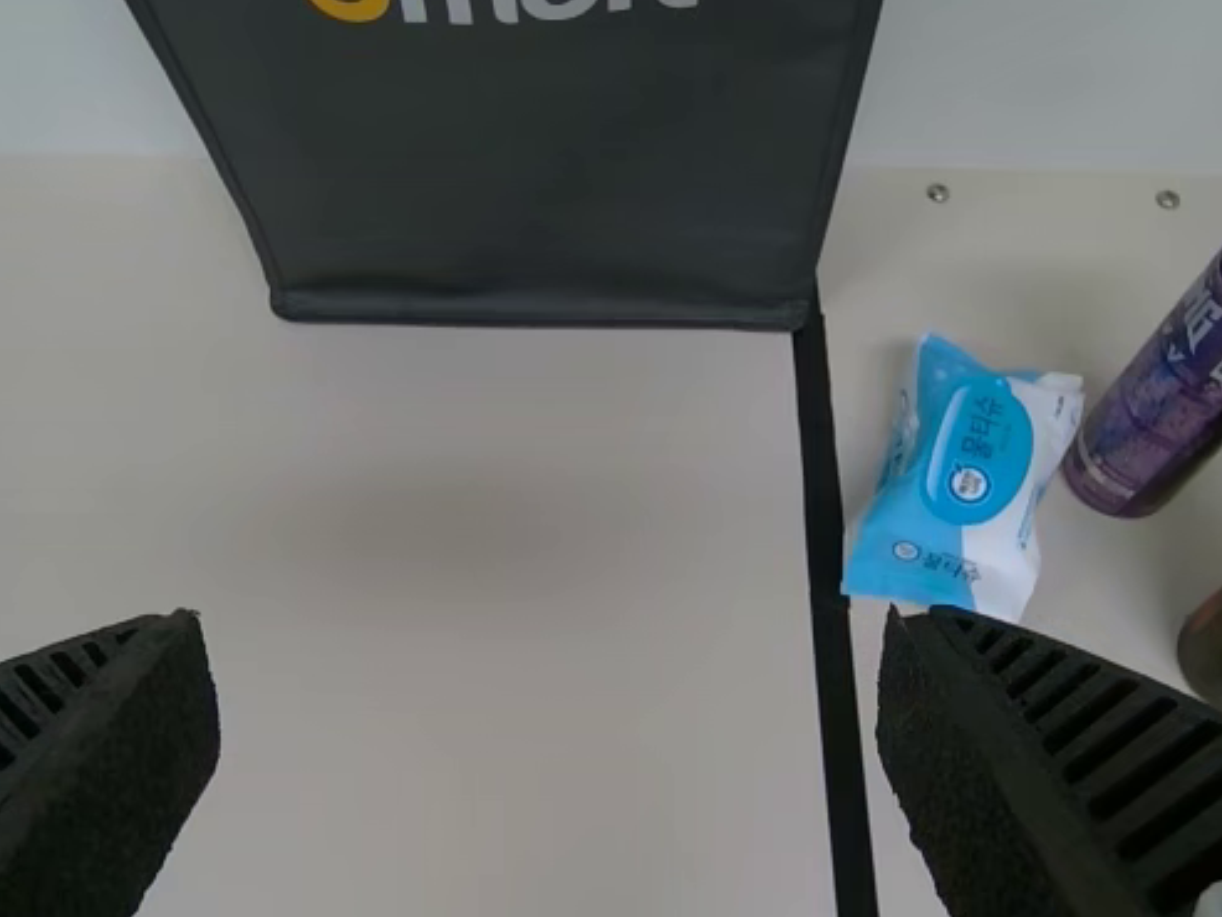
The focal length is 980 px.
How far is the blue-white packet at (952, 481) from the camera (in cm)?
44.5
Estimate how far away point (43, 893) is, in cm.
7.9
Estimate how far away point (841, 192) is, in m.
0.590
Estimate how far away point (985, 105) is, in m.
0.561
